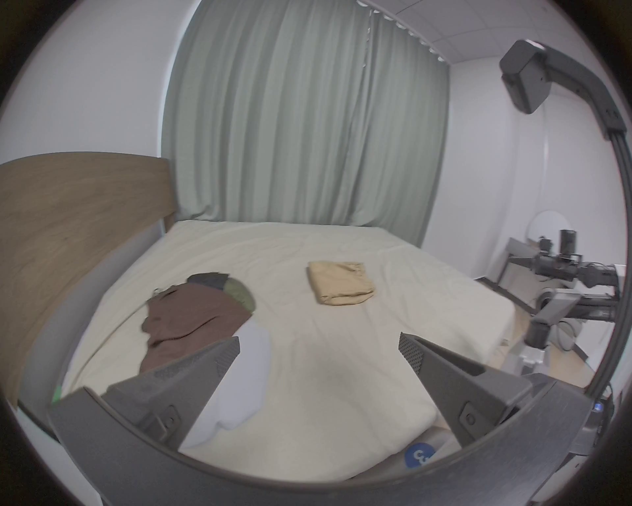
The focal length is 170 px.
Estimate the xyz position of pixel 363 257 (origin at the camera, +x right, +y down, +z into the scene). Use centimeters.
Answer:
(28.1, 2.5, 97.7)

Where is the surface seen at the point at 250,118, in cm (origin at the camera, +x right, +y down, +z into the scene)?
(-48.3, -100.4, 102.1)

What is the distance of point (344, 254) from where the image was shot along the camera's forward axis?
976mm

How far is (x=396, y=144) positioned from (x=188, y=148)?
6.018 ft

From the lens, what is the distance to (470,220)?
5.200 ft

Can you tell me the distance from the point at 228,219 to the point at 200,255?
0.671 m

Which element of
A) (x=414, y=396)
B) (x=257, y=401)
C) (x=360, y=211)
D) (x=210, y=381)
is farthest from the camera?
(x=360, y=211)

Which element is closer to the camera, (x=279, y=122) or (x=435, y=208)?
(x=279, y=122)

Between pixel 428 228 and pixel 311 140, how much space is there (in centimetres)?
182.8

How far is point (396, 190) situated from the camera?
1659 millimetres

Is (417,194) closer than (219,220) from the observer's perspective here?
No

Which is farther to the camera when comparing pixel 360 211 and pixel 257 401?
pixel 360 211

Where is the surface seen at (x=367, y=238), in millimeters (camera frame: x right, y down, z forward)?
(422, -118, 1353)

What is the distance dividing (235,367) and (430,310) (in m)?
0.681

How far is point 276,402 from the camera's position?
0.259 m

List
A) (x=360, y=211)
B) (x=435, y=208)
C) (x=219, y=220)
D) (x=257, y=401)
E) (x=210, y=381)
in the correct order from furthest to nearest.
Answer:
(x=435, y=208)
(x=360, y=211)
(x=219, y=220)
(x=257, y=401)
(x=210, y=381)

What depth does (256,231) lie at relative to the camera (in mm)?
1133

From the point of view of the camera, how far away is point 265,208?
1.372 metres

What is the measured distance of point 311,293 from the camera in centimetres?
60.8

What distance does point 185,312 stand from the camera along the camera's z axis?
35.1 cm

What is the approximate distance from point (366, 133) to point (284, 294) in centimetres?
155.8

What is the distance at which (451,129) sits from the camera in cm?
148.1

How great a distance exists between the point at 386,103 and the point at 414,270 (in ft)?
5.126
